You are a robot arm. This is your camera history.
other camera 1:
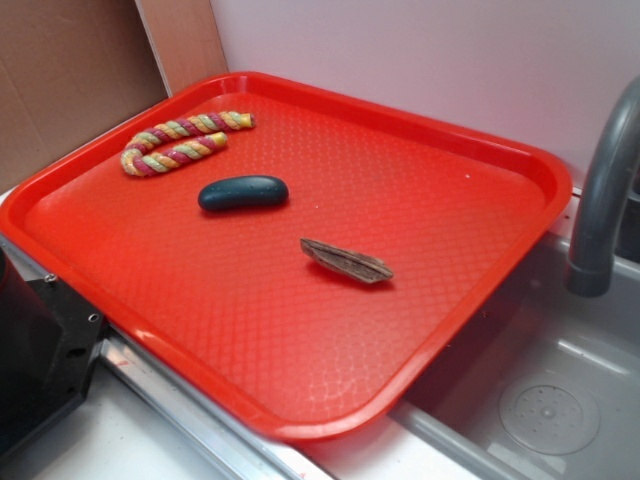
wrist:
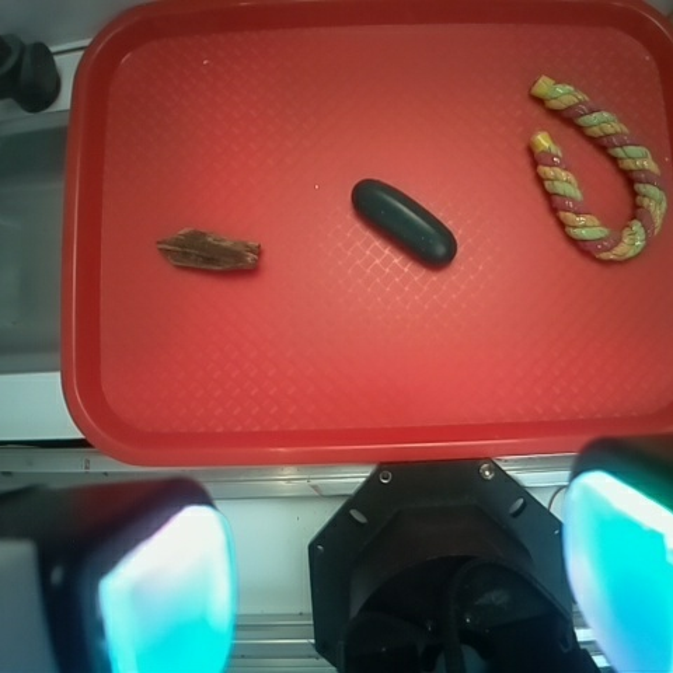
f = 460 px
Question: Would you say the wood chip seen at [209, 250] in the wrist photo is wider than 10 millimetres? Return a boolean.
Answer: True

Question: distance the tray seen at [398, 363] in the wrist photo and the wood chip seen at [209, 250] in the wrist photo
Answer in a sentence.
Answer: The distance from the tray seen at [398, 363] in the wrist photo to the wood chip seen at [209, 250] in the wrist photo is 133 millimetres.

